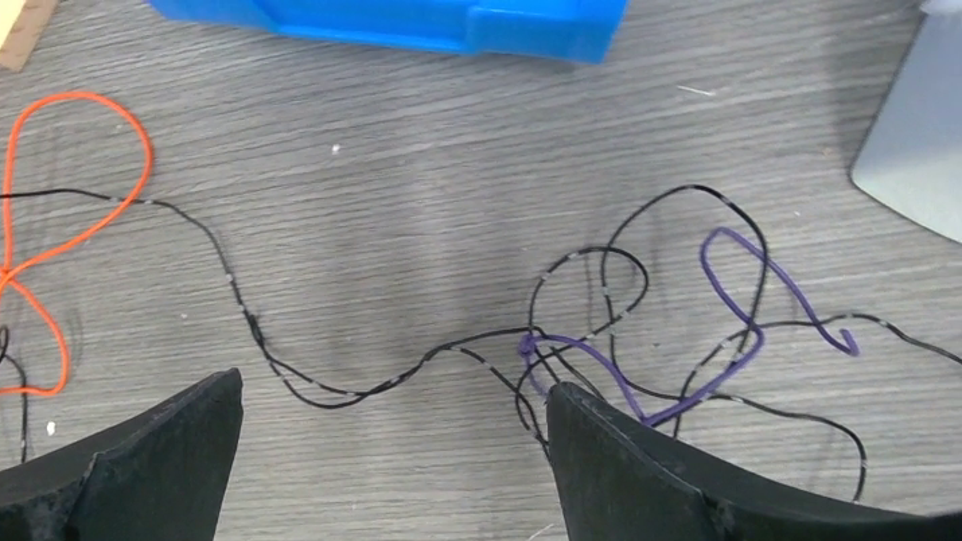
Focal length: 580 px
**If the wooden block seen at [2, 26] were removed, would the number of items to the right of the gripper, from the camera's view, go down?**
no

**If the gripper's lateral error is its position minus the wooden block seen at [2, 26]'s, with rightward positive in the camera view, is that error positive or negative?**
positive

